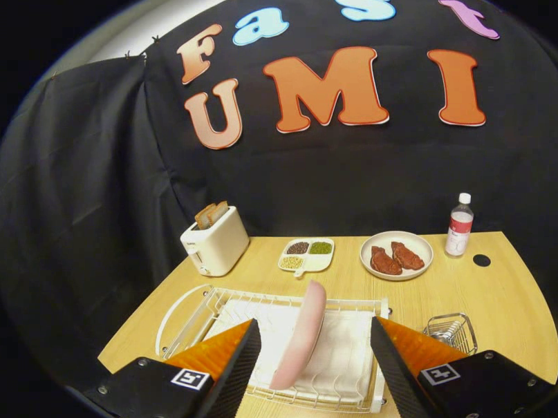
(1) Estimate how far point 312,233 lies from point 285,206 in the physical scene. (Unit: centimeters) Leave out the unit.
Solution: 15.1
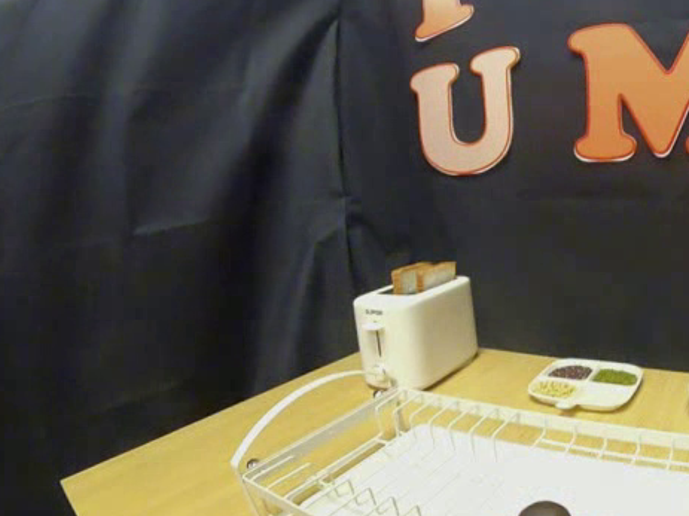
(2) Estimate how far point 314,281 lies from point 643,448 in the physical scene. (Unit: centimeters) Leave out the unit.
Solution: 85.3
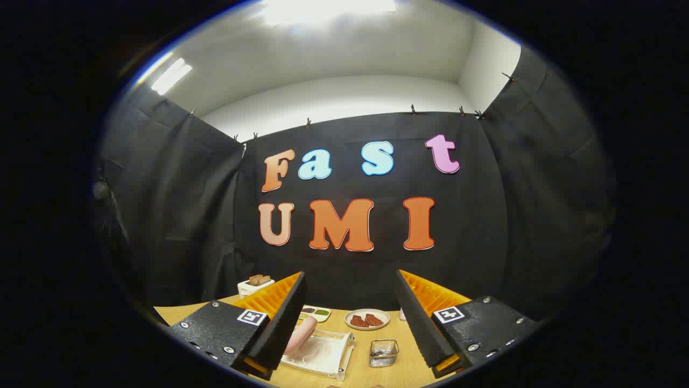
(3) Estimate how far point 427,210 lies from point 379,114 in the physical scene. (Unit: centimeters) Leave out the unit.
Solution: 77.8
